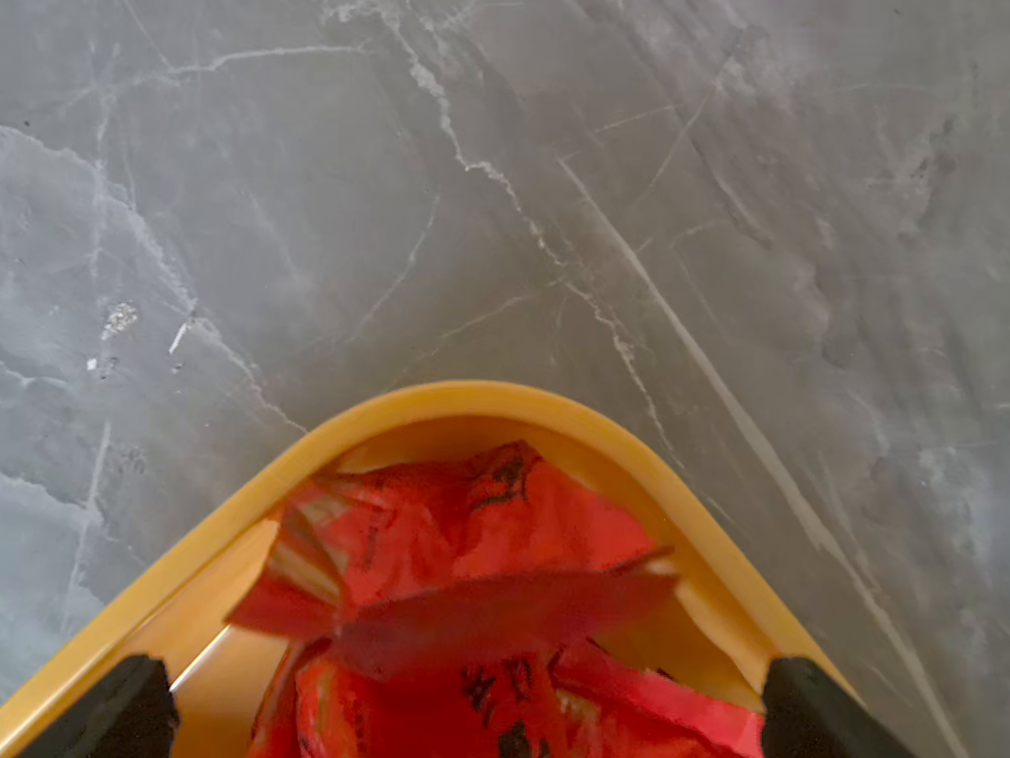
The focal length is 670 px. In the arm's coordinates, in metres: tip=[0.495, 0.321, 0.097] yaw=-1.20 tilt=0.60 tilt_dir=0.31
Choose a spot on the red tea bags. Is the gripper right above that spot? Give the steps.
Red tea bags: at (473, 743)
Going straight down, the gripper lands at: (445, 557)
Offset right in the image: about 0.004 m
Offset up in the image: about -0.019 m
Image right, in the arm's axes = (cos(yaw), sin(yaw)) = (cos(-1.20), sin(-1.20)) = (0.362, -0.932)
Image up, in the arm's axes = (-sin(yaw), cos(yaw)) = (0.932, 0.362)
Move = offset right * image right + offset up * image up = 0.004 * (0.362, -0.932) + (-0.019) * (0.932, 0.362) = (-0.016, -0.011) m
Goal = tip + move = (0.495, 0.321) + (-0.016, -0.011) = (0.479, 0.310) m
Length of the move = sqrt((-0.016)^2 + (-0.011)^2) = 0.019 m
Lined up (within 0.02 m)? 0.019 < 0.02, so yes
